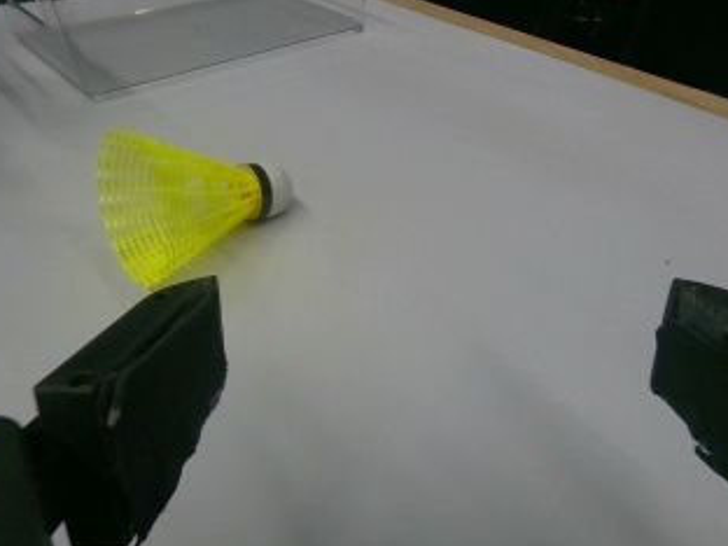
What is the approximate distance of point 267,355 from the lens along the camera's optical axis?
0.627 ft

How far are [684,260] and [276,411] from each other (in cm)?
20.1

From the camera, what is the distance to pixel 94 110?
33.3cm

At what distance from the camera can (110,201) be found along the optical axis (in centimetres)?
21.3

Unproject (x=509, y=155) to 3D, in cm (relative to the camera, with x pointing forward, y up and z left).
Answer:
(30.4, 7.2, -8.9)

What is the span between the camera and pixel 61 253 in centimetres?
23.3

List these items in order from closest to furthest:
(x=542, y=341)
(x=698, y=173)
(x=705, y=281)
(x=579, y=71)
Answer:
1. (x=542, y=341)
2. (x=705, y=281)
3. (x=698, y=173)
4. (x=579, y=71)

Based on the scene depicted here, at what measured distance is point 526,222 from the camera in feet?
0.836

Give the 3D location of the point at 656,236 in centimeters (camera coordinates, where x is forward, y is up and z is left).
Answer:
(24.8, 1.8, -14.8)

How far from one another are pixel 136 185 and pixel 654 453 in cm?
21.7

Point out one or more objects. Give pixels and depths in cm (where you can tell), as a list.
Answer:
- yellow shuttlecock (180, 199): 21.2 cm
- clear plastic tray (183, 33)

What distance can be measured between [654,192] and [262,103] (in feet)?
0.827

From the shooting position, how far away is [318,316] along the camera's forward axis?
0.676 feet

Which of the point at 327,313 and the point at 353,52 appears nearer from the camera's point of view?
the point at 327,313

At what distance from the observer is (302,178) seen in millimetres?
281

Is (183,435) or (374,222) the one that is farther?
(374,222)

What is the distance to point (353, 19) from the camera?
0.485 m

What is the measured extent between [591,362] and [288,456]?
0.385ft
